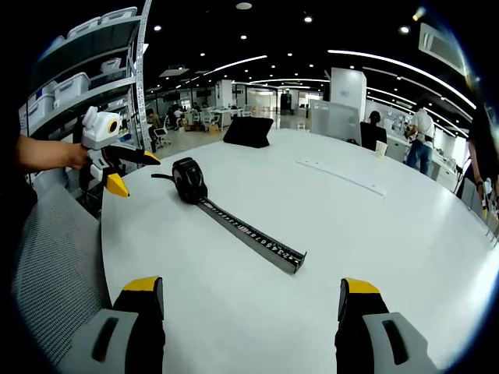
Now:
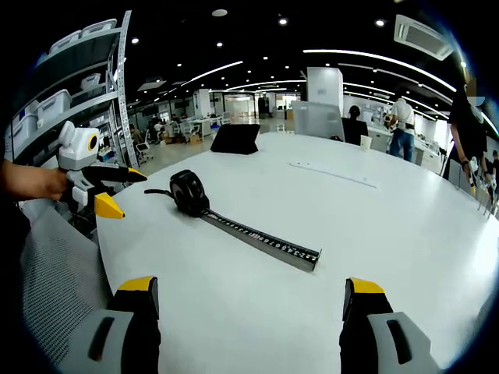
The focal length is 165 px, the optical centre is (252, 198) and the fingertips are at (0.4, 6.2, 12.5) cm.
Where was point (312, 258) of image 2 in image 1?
[295, 260]
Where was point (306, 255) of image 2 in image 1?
[290, 256]
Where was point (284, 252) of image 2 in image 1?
[268, 249]
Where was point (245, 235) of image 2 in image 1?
[235, 227]
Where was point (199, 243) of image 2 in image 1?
[193, 231]
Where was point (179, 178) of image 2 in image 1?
[180, 164]
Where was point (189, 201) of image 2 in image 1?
[188, 188]
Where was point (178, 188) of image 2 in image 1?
[178, 175]
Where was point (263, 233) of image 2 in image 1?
[252, 227]
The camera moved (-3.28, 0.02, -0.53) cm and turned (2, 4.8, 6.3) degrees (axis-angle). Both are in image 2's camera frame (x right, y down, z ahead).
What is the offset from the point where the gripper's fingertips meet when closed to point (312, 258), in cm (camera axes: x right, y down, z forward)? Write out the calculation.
In image 1: (295, 260)
Lens distortion: too large to triangulate
Depth: about 20.6 cm
Right of the camera: about 8.2 cm
Down from the camera: about 8.1 cm
From the fingertips = (right, down, depth) - fingertips = (8.2, 8.1, 20.6) - (0.4, 6.2, 12.5) = (7.8, 1.9, 8.1) cm
Is that point where the fingertips would close? no
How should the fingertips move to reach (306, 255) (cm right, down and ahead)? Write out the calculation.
In image 1: (290, 256)
Lens distortion: too large to triangulate
Depth: about 21.0 cm
Right of the camera: about 7.5 cm
Down from the camera: about 7.9 cm
From the fingertips = (right, down, depth) - fingertips = (7.5, 7.9, 21.0) - (0.4, 6.2, 12.5) = (7.1, 1.7, 8.5) cm
Is that point where the fingertips would close? no
